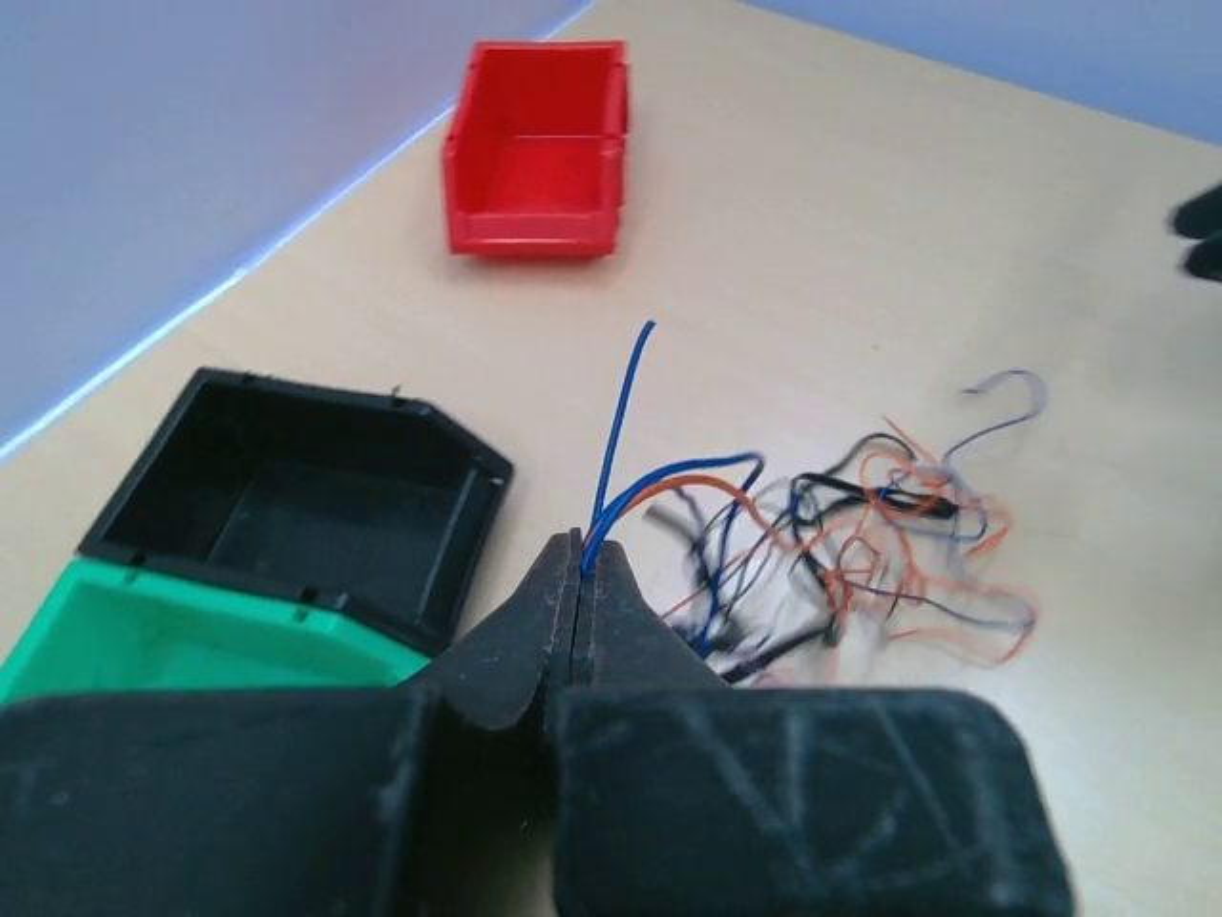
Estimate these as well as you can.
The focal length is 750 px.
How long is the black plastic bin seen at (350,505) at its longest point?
About 18 cm
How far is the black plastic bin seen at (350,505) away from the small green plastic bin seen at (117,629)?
About 13 cm
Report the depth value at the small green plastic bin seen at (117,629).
About 37 cm
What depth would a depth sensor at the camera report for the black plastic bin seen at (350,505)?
About 45 cm
